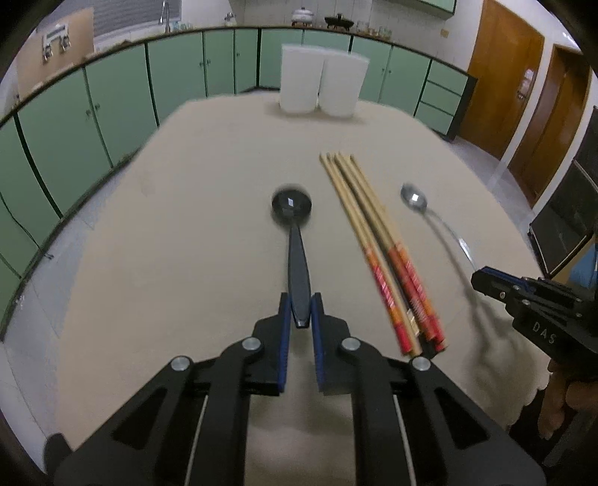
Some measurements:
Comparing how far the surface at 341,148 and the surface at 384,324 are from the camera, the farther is the surface at 341,148.
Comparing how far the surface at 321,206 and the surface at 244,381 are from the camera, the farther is the surface at 321,206.
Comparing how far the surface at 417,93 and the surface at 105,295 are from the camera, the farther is the surface at 417,93.
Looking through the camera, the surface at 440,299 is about 16 cm away.
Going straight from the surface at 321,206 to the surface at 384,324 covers 12 cm.
